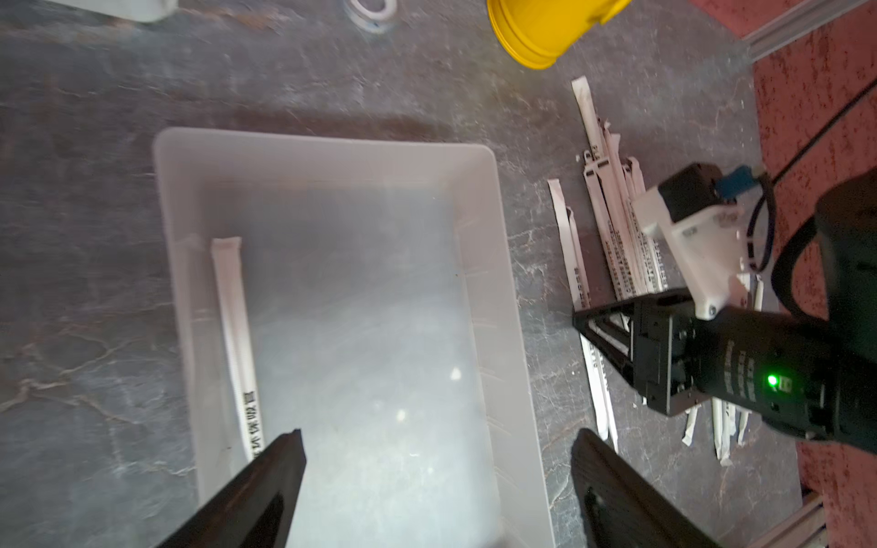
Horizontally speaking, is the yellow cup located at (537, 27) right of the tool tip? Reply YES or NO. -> YES
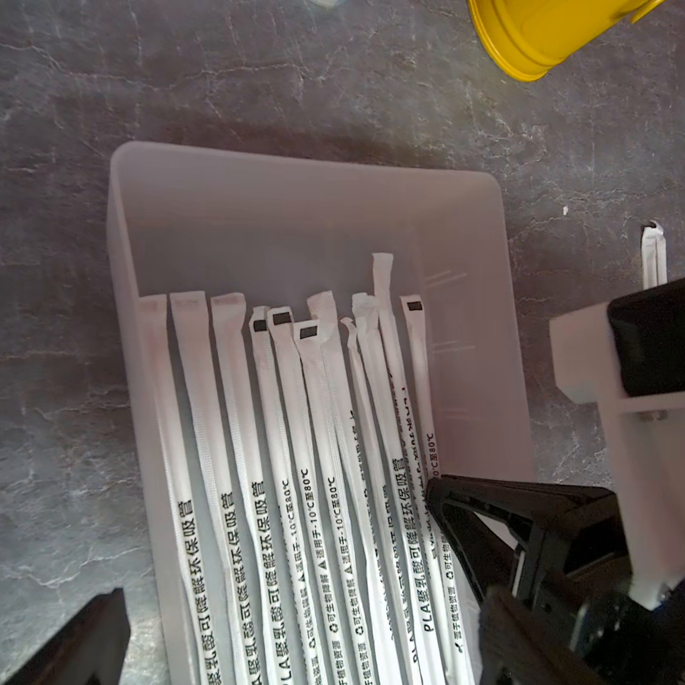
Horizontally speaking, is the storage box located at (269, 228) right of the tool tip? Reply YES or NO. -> NO
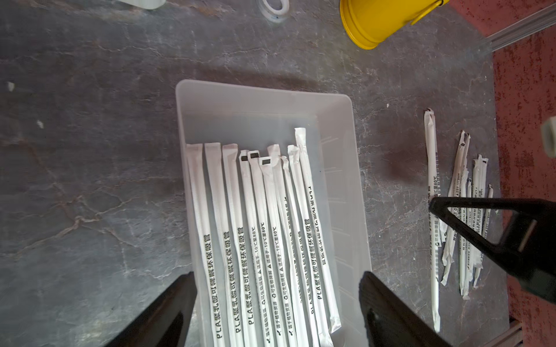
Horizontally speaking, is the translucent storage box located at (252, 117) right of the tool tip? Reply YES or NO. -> NO
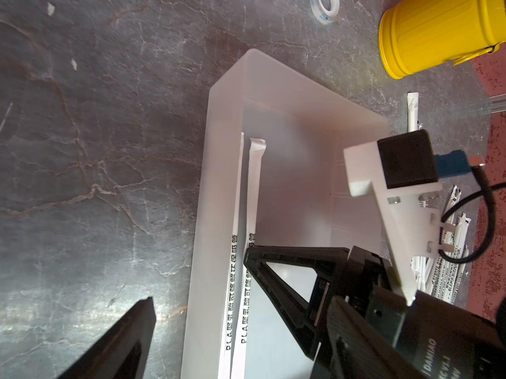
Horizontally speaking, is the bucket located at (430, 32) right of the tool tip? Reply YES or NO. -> YES
